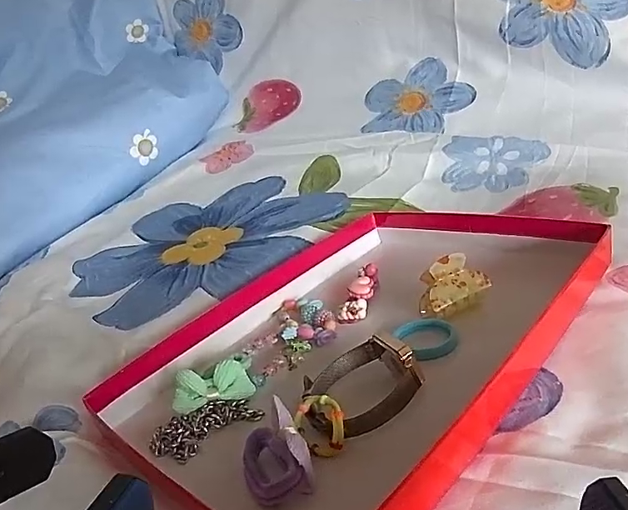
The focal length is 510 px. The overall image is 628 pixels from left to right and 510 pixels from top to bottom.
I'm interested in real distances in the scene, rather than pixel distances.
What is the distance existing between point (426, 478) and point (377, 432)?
6.3 centimetres

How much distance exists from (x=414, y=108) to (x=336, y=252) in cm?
28.9

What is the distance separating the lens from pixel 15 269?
57.7 cm

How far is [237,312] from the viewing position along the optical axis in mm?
363

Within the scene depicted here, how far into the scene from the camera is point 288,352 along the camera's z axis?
1.018 feet

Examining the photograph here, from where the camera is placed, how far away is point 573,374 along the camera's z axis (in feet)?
0.732

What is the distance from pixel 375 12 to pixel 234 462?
0.599 meters

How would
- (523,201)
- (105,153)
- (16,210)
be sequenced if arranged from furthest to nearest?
1. (105,153)
2. (16,210)
3. (523,201)

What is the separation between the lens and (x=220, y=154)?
718 mm

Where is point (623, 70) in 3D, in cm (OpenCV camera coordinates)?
(34.8, -22.9, 49.3)

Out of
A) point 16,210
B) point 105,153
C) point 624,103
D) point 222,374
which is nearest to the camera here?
point 222,374

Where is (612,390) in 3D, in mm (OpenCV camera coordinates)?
(140, 60, 206)

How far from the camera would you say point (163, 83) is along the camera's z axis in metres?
0.763

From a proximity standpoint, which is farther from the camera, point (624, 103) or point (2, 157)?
point (2, 157)

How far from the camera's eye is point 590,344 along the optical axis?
241 millimetres

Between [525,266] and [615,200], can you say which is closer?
[525,266]

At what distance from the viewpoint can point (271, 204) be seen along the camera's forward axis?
55.5 cm

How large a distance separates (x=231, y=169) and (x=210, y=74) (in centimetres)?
24.3

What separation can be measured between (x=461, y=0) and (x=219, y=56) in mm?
419

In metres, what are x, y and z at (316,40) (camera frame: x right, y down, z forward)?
(-0.002, -0.313, 0.703)

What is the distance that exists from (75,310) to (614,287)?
17.49 inches

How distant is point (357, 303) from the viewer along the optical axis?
1.114 feet

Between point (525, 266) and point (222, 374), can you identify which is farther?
point (525, 266)
